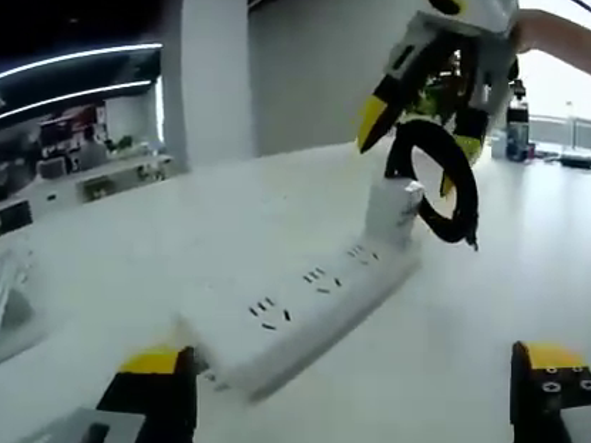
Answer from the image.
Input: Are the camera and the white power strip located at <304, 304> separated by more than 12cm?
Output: yes
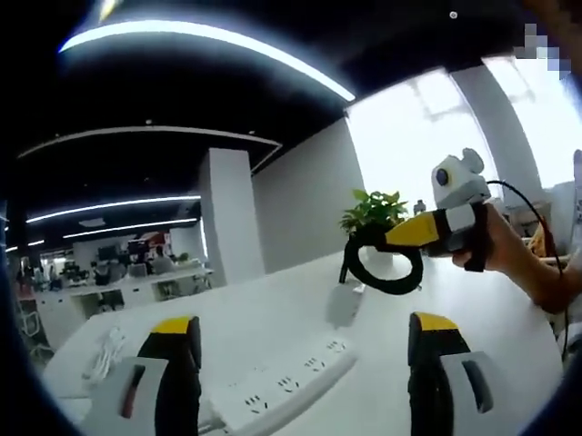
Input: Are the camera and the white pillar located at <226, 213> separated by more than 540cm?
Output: no
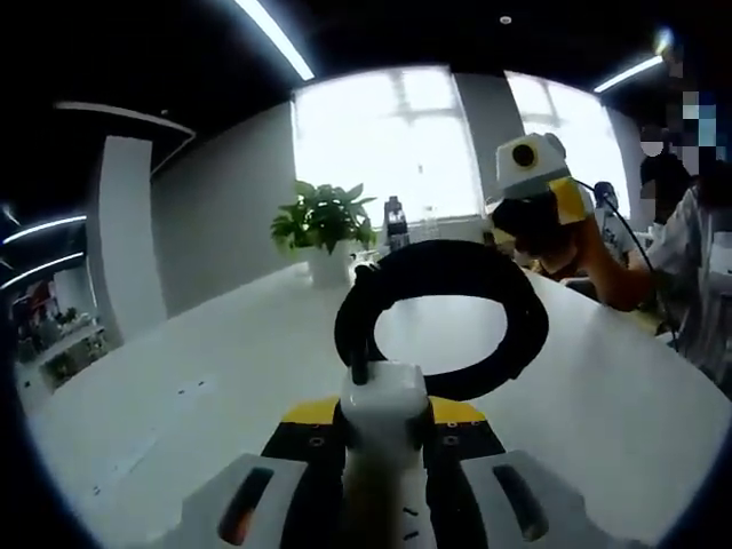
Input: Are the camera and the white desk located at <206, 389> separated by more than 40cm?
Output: no
